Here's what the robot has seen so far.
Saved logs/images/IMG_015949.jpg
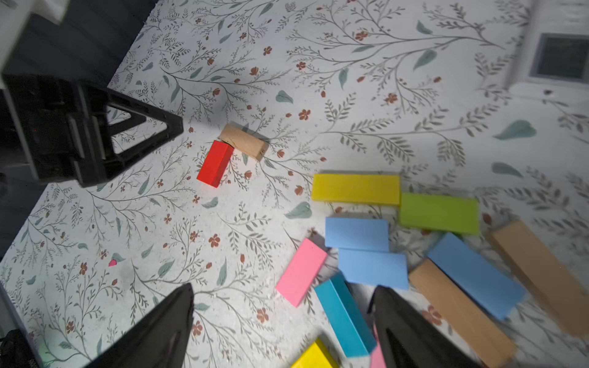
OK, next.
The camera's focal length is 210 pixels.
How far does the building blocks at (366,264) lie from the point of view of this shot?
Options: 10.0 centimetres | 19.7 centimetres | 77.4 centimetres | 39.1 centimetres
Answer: 19.7 centimetres
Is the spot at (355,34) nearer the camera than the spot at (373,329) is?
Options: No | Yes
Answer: No
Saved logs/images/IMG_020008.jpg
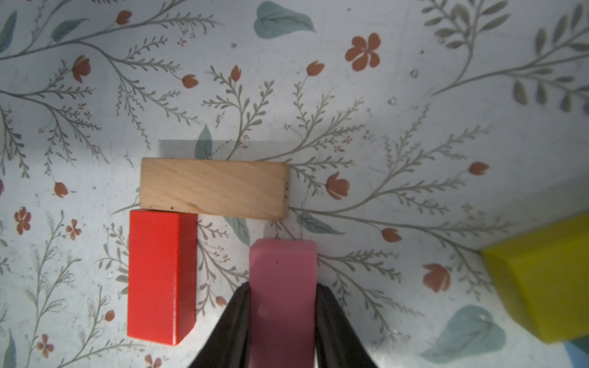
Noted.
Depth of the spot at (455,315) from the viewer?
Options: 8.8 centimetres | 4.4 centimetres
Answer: 8.8 centimetres
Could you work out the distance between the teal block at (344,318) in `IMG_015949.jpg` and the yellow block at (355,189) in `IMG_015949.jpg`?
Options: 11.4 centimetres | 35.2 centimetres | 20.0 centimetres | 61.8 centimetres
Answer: 11.4 centimetres
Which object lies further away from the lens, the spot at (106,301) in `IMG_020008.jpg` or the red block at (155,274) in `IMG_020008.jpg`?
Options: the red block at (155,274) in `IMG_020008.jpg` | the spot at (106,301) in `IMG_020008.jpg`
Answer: the spot at (106,301) in `IMG_020008.jpg`
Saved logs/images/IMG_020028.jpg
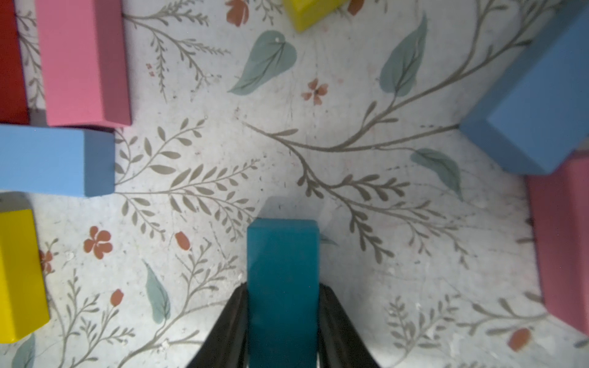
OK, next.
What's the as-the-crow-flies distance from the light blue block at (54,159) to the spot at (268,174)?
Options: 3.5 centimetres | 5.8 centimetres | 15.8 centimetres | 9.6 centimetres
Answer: 9.6 centimetres
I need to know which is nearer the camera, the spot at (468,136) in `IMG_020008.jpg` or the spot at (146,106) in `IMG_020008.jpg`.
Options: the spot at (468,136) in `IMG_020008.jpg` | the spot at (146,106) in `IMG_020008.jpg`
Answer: the spot at (468,136) in `IMG_020008.jpg`
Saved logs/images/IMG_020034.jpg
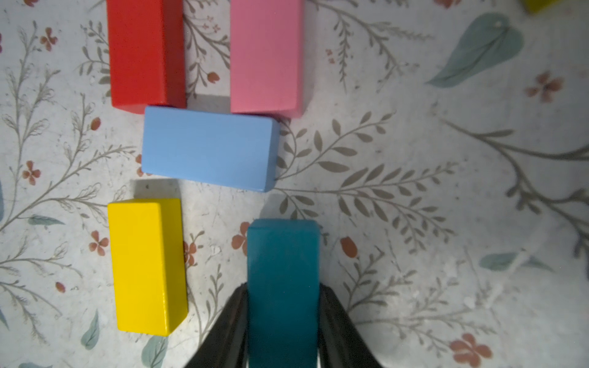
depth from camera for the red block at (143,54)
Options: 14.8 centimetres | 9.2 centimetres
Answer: 9.2 centimetres
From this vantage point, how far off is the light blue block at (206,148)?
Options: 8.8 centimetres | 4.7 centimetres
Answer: 8.8 centimetres
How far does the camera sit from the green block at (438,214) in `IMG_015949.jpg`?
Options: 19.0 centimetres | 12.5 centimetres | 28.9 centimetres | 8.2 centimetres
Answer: 19.0 centimetres
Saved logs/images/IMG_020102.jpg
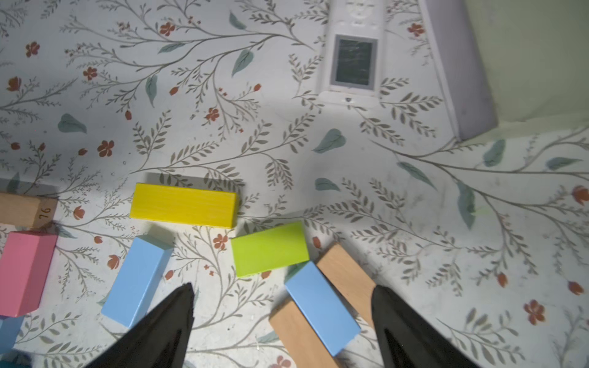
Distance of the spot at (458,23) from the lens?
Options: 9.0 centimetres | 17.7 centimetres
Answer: 17.7 centimetres
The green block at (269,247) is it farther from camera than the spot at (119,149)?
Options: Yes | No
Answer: No
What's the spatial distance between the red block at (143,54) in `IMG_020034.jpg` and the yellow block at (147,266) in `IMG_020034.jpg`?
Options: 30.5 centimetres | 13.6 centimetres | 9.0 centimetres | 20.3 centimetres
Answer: 9.0 centimetres
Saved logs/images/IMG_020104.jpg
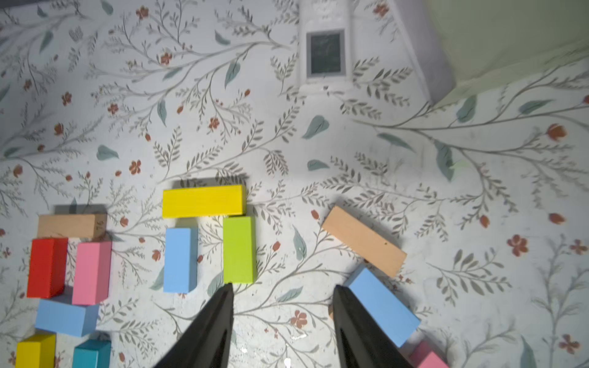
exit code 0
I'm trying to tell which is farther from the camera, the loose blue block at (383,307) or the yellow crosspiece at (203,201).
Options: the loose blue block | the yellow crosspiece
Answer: the yellow crosspiece
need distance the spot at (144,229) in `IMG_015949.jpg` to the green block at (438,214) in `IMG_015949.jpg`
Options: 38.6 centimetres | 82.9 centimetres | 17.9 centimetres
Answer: 38.6 centimetres
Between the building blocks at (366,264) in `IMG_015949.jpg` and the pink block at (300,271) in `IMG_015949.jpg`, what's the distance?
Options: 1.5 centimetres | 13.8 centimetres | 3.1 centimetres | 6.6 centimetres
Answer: 6.6 centimetres
